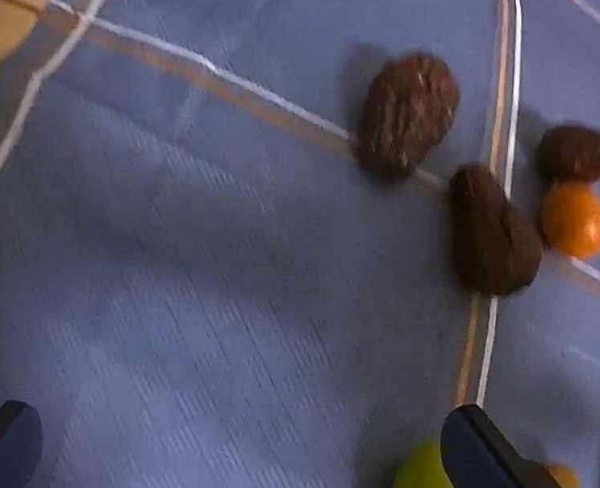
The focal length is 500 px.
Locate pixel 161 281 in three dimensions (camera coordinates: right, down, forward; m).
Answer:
(-0.045, 0.012, 0.157)

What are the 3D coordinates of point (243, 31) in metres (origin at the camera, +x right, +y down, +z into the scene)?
(-0.022, -0.092, 0.198)

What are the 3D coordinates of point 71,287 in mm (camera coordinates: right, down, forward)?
(-73, 14, 147)

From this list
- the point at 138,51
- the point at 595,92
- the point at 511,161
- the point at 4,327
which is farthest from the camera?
the point at 595,92

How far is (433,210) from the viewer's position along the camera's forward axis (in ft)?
0.648

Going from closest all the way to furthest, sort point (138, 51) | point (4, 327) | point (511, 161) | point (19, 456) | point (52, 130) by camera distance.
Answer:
point (19, 456)
point (4, 327)
point (52, 130)
point (138, 51)
point (511, 161)

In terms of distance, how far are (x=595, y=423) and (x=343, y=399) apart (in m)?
0.134

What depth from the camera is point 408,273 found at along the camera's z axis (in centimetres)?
18.5

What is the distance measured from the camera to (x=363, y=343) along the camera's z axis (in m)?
0.171

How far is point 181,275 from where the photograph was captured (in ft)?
0.522

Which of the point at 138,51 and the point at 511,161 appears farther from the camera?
the point at 511,161

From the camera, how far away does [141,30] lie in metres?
0.184

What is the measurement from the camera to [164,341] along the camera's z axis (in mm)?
151

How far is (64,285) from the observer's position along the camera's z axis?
146 millimetres

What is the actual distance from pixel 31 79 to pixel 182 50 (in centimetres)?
6.2

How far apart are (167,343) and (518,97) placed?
21.1 cm

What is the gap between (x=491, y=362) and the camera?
18.5 centimetres

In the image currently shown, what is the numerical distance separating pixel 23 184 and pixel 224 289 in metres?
0.080

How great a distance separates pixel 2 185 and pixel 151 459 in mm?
107

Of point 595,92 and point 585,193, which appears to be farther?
point 595,92

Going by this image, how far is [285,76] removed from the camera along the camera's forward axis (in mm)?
196

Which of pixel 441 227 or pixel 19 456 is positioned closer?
pixel 19 456

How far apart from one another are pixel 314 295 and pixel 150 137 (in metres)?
0.082
